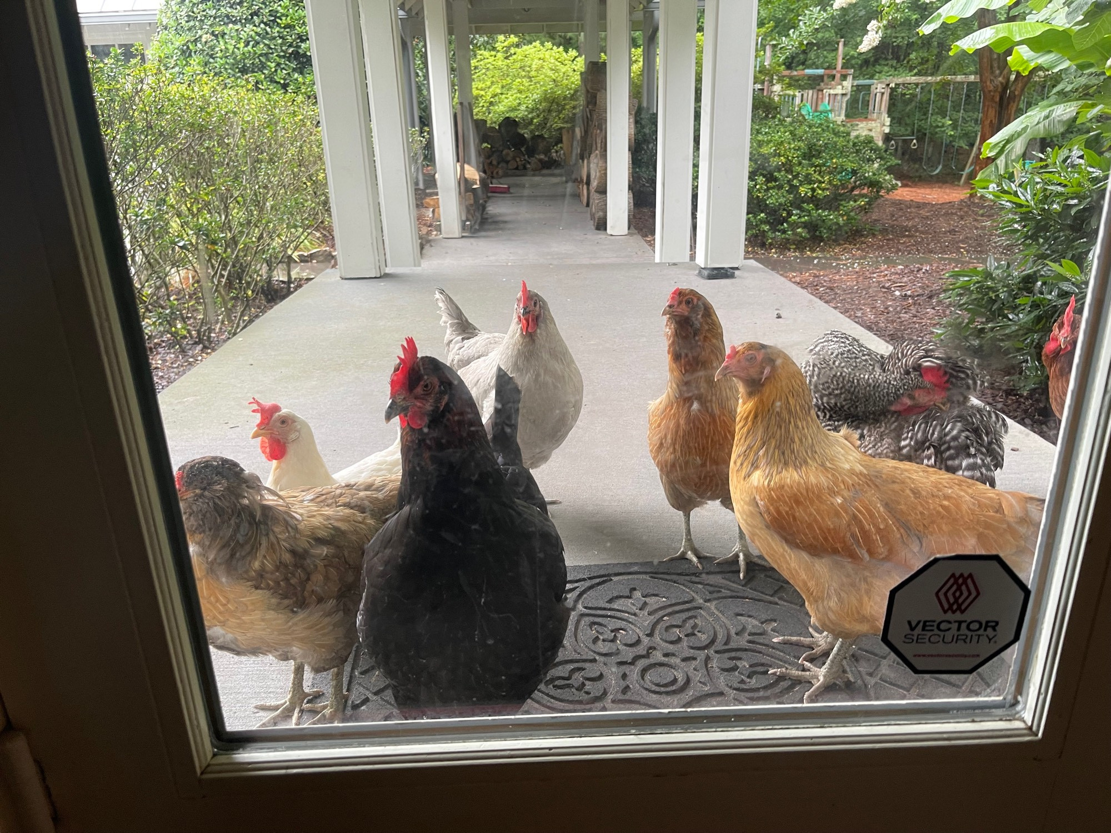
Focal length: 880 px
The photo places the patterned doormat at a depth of 97.1 cm.
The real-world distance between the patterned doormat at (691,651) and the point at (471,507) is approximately 30.6 cm.
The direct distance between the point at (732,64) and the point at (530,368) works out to 37.9 cm.
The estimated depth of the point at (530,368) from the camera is 98.7 cm.
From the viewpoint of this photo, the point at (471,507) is 86.5 cm away.
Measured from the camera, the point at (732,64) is 89.7 cm away.
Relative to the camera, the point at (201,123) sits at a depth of 81.9 cm.
